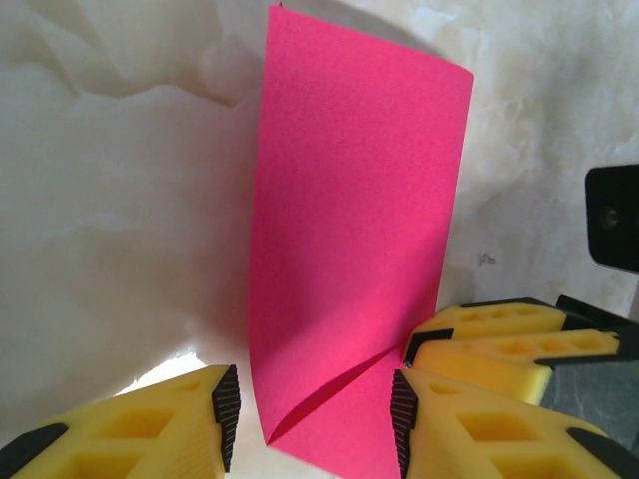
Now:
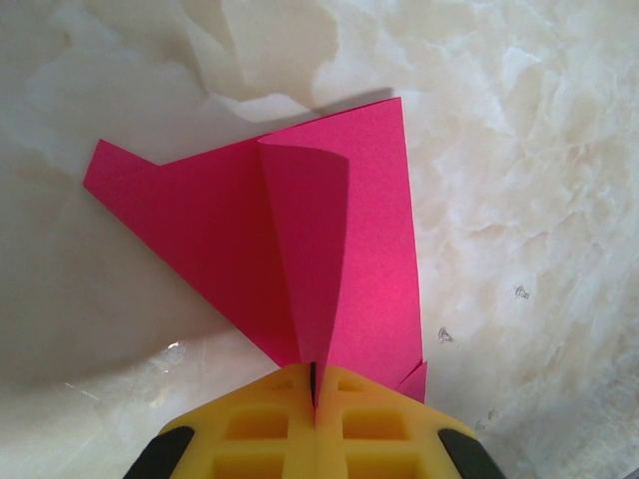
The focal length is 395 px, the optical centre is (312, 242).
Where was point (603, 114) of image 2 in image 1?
[535, 68]
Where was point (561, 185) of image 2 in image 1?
[505, 145]
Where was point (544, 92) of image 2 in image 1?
[466, 52]
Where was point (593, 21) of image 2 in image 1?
out of view
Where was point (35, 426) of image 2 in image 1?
out of view
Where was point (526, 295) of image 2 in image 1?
[491, 263]
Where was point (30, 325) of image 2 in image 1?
out of view
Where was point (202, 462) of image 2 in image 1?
on the gripper
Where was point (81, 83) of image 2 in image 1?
out of view
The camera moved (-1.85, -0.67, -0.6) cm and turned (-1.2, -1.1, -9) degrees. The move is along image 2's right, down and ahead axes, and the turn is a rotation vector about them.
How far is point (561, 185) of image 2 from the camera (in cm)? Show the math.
Same point in image 1: (505, 145)
Lens distortion: small
Corrected for the turn = (505, 145) rotated by (1.2, 1.1, 9) degrees = (529, 168)
Shift in x = 529 - 561 = -32 px
Pixels from centre = 529 - 312 = 217 px
Depth = (focal length · move right - pixels from centre · move ahead) / shift = (395 · (-1.85) - 217 · (-0.6)) / (-32) = (-730.75 - (-130.2)) / (-32) = -600.55 / (-32) = 18.8 cm
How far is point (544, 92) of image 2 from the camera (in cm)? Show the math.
Same point in image 1: (466, 52)
Lens distortion: small
Corrected for the turn = (466, 52) rotated by (1.2, 1.1, 9) degrees = (505, 68)
Shift in x = 505 - 544 = -39 px
Pixels from centre = 505 - 312 = 193 px
Depth = (focal length · move right - pixels from centre · move ahead) / shift = (395 · (-1.85) - 193 · (-0.6)) / (-39) = (-730.75 - (-115.8)) / (-39) = -614.95 / (-39) = 15.8 cm
